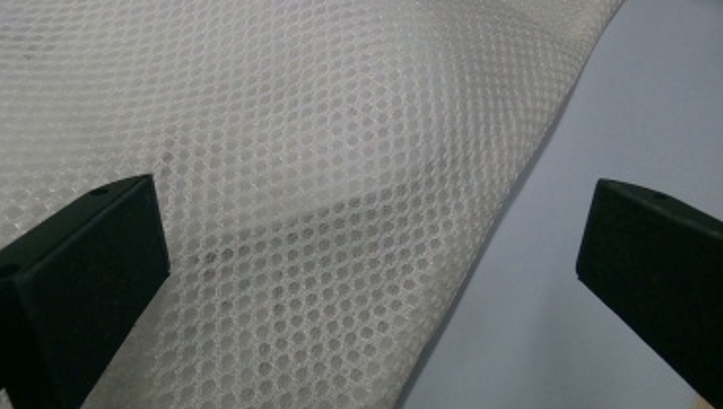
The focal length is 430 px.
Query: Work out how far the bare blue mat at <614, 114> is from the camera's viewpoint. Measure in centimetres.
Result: 17.0 cm
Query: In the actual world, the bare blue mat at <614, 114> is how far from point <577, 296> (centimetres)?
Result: 7.9 cm
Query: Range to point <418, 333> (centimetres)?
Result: 11.6 cm
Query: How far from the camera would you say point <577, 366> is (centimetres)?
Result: 13.0 cm
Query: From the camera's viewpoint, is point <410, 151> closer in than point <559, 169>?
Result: Yep
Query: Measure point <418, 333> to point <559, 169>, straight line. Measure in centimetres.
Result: 8.3 cm
